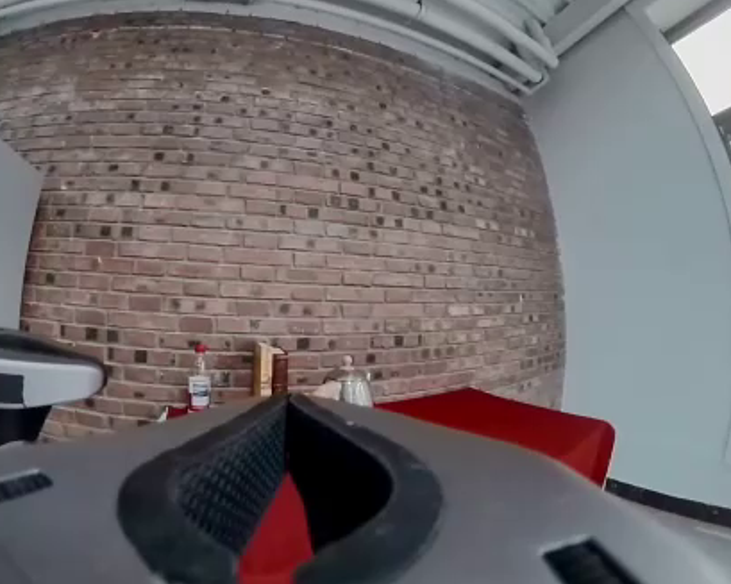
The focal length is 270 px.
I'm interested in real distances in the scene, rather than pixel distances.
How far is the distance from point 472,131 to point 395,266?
39.66 inches

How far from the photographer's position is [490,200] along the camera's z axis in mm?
1398

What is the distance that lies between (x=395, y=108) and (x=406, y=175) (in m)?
0.379

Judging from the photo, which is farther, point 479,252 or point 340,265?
point 479,252

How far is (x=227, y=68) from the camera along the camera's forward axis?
0.813 m

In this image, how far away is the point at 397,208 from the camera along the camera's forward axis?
111.5 centimetres

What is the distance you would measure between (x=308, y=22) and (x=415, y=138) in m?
0.858

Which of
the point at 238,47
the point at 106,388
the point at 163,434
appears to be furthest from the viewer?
the point at 238,47

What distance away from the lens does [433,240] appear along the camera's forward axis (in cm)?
118.6

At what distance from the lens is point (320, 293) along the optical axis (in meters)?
0.939

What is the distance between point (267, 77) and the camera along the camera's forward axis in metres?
0.891

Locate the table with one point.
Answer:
(520, 431)

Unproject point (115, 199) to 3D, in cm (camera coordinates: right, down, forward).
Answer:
(-81.8, -30.6, 61.7)

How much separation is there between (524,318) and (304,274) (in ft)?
3.973

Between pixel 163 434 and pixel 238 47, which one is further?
pixel 238 47

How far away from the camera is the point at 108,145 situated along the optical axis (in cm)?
59.4

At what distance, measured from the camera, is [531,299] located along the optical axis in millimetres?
1491

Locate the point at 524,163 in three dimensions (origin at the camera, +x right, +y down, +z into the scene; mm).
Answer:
(1072, -790, 1622)
